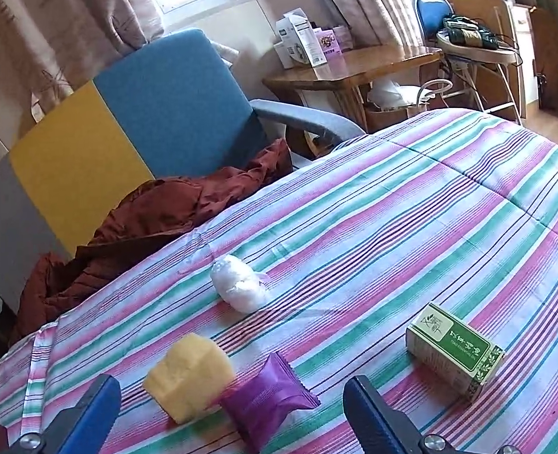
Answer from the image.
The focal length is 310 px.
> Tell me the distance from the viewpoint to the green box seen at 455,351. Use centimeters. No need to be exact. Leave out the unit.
17
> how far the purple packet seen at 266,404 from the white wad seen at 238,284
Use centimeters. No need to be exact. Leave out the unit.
13
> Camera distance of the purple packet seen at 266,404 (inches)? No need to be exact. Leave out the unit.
7
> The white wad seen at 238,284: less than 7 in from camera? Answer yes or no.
No.
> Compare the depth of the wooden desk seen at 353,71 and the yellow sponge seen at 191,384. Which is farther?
wooden desk
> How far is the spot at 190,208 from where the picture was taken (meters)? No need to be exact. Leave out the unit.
0.56
